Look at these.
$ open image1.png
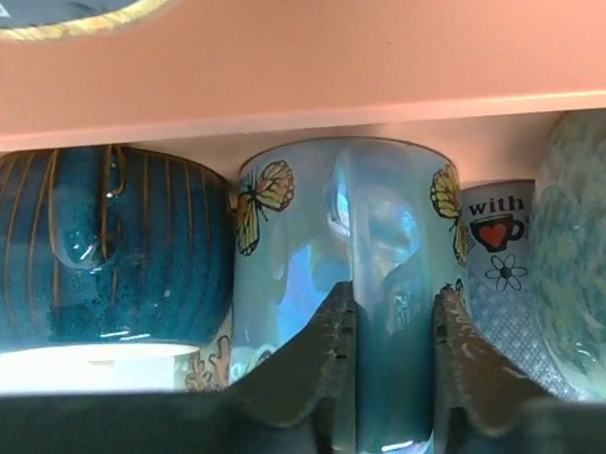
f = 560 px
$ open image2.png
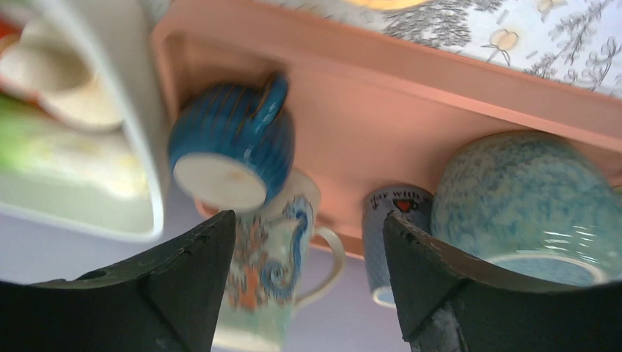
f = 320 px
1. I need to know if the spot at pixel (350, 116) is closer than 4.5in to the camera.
no
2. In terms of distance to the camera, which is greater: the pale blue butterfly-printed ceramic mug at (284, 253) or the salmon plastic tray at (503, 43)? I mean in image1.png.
pale blue butterfly-printed ceramic mug
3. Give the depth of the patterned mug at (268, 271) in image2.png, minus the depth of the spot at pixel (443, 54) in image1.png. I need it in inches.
4.4
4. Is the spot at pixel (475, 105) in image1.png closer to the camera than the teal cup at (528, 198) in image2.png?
yes
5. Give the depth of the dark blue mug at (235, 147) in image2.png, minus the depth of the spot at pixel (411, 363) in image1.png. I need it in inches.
2.5
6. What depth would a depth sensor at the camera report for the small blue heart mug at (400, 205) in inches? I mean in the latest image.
10.4
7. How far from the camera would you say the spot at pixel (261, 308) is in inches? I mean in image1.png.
6.9
